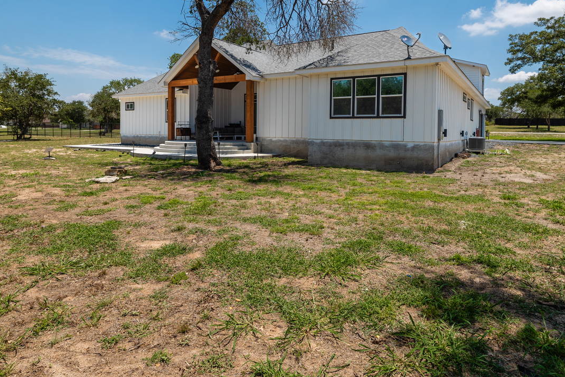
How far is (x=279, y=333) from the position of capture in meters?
2.56

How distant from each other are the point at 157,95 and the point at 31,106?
17234 mm

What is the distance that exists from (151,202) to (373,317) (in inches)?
200

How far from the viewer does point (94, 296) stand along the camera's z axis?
3.16 metres

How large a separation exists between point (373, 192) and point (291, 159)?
21.6ft

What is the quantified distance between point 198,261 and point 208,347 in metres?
1.42

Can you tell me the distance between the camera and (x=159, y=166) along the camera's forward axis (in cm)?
1168

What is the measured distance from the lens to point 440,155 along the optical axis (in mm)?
10854

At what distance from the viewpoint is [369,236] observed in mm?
4452

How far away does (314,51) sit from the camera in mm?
14219

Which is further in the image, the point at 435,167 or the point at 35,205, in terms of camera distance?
the point at 435,167

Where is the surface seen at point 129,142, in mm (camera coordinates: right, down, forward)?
(-9397, -2977, 20928)

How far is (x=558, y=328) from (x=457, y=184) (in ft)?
20.1

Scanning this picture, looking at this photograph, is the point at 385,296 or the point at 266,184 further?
the point at 266,184

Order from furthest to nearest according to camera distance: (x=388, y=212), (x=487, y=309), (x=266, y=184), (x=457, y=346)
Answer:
(x=266, y=184) → (x=388, y=212) → (x=487, y=309) → (x=457, y=346)

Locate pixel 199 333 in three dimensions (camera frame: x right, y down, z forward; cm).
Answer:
(-60, 103, 260)

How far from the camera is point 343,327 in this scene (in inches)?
103

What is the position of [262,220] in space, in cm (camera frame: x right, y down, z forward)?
(-29, 45, 527)

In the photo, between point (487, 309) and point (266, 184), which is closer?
point (487, 309)

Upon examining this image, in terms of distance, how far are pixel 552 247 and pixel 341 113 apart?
826 centimetres

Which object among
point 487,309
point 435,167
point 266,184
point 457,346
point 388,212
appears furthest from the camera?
point 435,167

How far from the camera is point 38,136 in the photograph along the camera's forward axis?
3600 cm

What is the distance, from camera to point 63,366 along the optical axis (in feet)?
7.61
